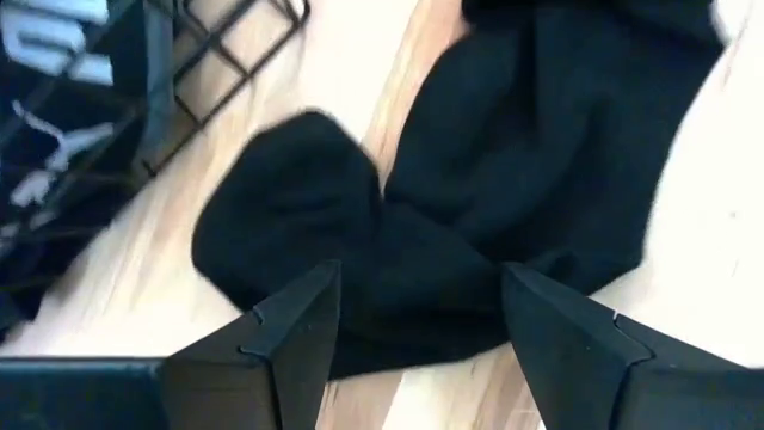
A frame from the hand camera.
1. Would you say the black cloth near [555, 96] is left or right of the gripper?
right
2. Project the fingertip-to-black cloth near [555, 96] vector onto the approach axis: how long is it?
approximately 3.5 centimeters
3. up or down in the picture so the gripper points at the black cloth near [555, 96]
up
